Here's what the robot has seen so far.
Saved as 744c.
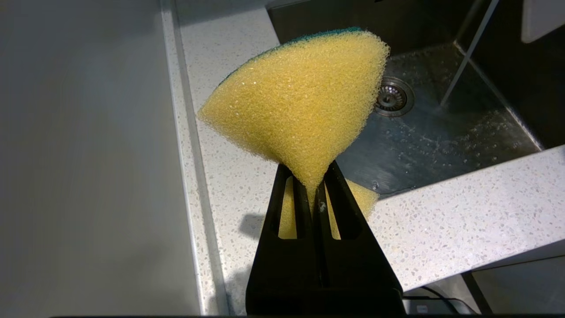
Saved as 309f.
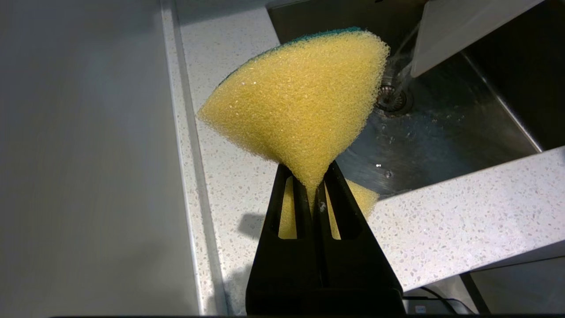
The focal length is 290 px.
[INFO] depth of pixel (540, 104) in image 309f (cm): 56.9
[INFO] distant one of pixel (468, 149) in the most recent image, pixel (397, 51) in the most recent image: pixel (397, 51) in the most recent image
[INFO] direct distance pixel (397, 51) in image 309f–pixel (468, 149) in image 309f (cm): 28.3
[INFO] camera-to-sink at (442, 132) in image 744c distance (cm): 62.6
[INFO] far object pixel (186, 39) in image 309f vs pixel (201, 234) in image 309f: pixel (186, 39) in image 309f
